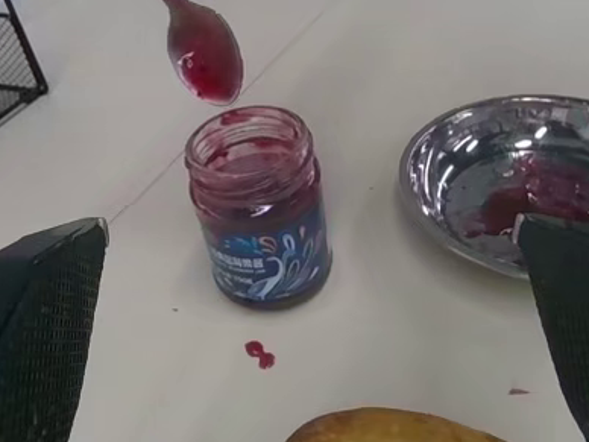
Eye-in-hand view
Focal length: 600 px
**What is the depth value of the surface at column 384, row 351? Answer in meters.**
0.254 meters

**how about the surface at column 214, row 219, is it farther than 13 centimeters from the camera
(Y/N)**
Y

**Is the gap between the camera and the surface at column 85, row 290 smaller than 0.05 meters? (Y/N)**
N

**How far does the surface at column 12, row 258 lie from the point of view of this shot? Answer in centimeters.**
7.4 centimeters

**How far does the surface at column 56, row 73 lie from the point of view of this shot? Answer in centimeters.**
48.6 centimeters

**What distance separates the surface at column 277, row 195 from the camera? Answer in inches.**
9.2 inches

